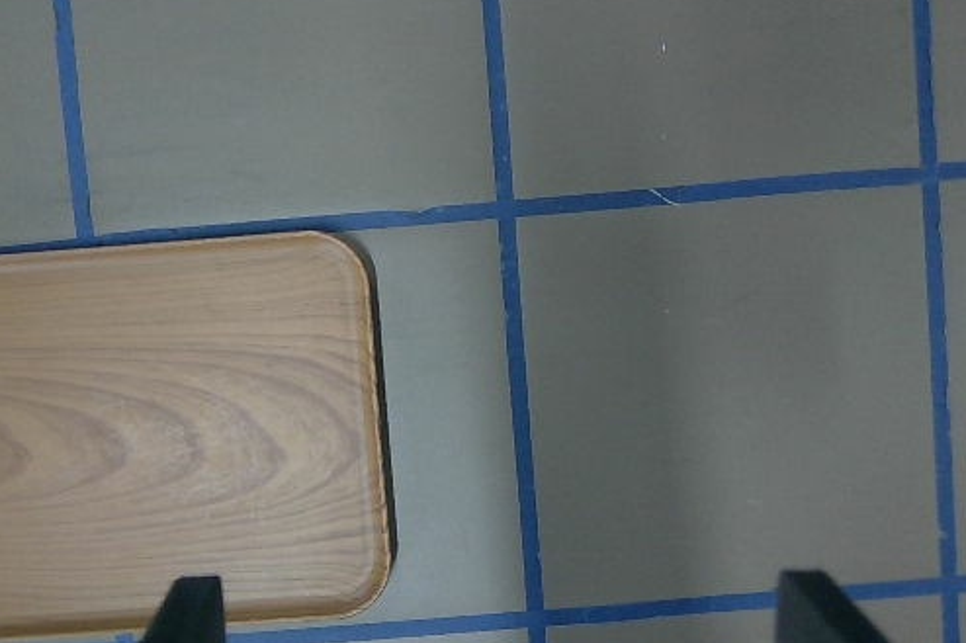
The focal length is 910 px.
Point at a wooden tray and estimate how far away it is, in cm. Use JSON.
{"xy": [90, 425], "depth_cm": 52.9}
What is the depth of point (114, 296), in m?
0.526
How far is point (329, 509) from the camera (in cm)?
52.9
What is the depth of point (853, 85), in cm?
51.6
